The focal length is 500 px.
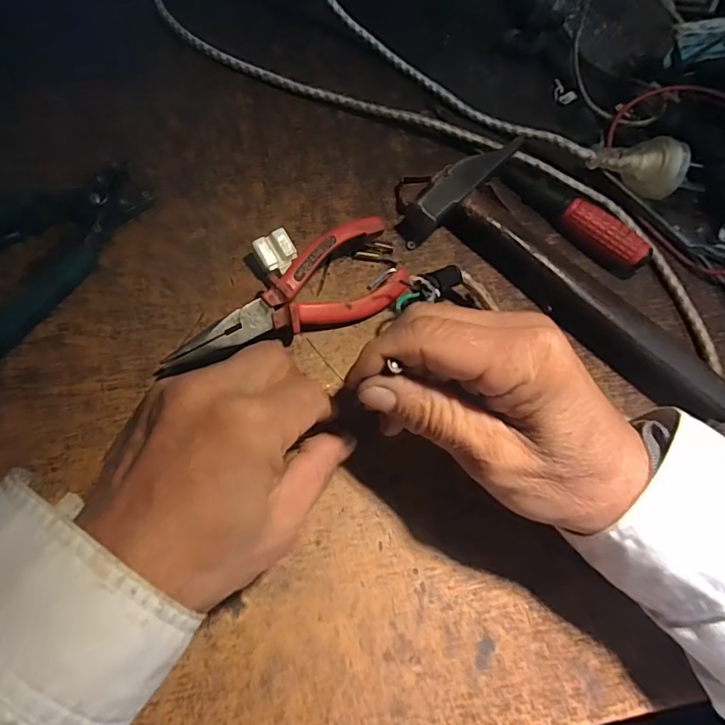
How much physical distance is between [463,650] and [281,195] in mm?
267

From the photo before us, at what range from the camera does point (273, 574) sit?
0.826ft

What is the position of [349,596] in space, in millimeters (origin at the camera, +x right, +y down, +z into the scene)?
(-9, 109, 258)

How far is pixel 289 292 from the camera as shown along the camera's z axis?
271mm

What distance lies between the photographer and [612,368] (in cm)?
32.3

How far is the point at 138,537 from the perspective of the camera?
0.180 metres

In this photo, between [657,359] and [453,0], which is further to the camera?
[453,0]

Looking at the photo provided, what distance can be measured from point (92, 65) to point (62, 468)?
0.943ft

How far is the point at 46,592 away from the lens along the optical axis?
166 millimetres

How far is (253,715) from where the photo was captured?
0.772 feet

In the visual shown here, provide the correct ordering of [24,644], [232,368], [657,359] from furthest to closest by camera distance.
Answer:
[657,359] → [232,368] → [24,644]

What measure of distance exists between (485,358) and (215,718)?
0.631 feet

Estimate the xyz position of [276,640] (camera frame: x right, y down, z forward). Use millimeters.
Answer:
(-42, 124, 245)

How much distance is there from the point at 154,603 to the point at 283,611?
0.085m

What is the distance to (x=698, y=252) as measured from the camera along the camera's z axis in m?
0.358

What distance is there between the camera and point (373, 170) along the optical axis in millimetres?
334

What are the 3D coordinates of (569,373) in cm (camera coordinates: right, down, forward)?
(7.5, 0.2, 20.1)

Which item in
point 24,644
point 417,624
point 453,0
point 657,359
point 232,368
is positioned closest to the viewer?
point 24,644

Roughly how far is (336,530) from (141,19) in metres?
0.403

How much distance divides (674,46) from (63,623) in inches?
20.42

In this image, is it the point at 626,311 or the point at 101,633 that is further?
the point at 626,311

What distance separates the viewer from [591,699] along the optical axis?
0.270 meters
